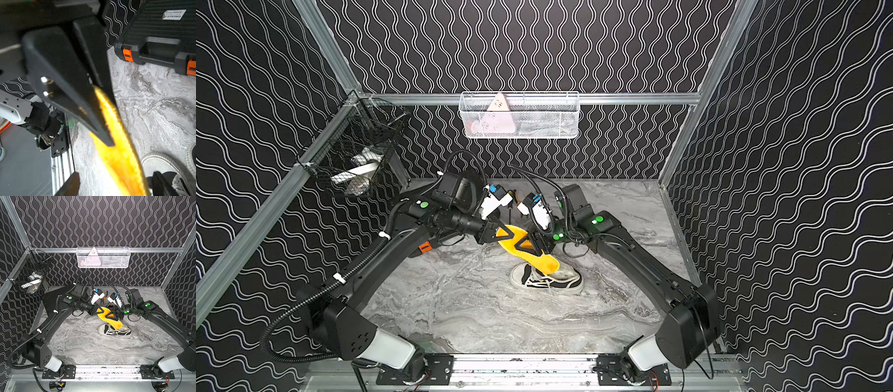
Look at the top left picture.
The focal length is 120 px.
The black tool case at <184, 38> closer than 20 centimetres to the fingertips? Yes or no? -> No.
